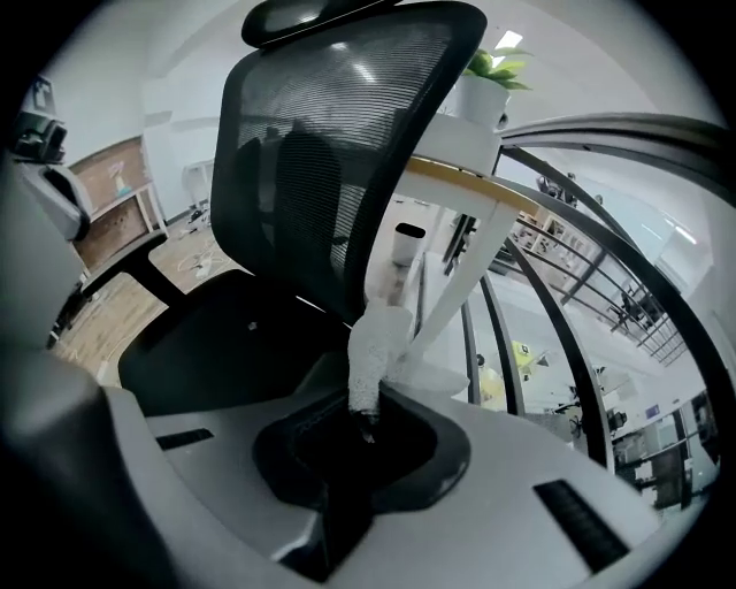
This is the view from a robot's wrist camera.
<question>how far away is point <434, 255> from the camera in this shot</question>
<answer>1.362 m</answer>
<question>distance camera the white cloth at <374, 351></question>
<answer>0.108 m</answer>
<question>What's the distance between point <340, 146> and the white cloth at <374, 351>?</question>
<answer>0.223 m</answer>
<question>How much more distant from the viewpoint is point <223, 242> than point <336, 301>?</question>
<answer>0.054 m</answer>
